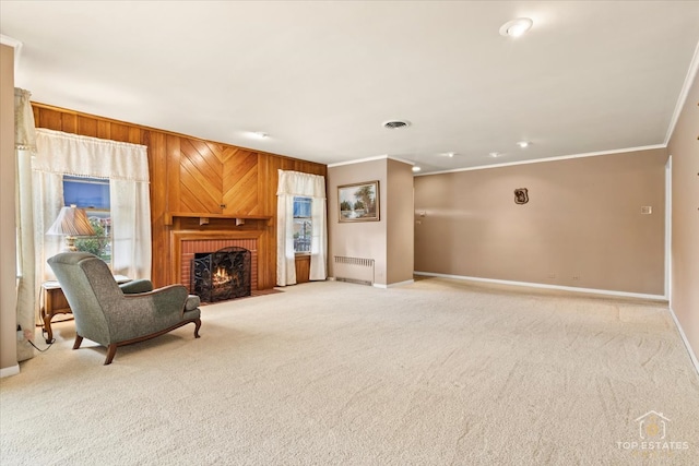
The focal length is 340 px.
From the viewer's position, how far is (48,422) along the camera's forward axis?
80.0 inches

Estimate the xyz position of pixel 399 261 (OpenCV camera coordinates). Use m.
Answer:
(1.00, 0.57, 6.93)

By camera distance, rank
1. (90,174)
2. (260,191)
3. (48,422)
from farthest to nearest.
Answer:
(260,191) → (90,174) → (48,422)

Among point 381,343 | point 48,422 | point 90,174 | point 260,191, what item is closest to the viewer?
point 48,422

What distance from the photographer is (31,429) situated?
196cm

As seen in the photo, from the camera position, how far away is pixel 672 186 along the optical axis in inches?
189

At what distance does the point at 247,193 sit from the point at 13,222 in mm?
3619

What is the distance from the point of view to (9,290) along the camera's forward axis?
268cm

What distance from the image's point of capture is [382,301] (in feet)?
17.6

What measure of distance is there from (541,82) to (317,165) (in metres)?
4.86

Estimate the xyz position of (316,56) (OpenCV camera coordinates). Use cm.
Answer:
(-27, -146, 284)

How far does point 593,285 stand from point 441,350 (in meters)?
4.69

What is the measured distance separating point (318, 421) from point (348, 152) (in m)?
5.04

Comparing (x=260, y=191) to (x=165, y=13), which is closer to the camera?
(x=165, y=13)

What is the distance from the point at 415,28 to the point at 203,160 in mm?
4207

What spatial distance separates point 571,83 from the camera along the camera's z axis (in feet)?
10.8

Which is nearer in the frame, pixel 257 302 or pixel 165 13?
pixel 165 13

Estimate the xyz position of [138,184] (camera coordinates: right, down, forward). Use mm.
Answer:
(-2923, -665, 4770)

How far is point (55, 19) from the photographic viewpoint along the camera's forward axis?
7.82ft

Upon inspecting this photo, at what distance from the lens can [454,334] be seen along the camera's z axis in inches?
146

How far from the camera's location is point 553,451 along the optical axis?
177cm

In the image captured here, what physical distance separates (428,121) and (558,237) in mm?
3951
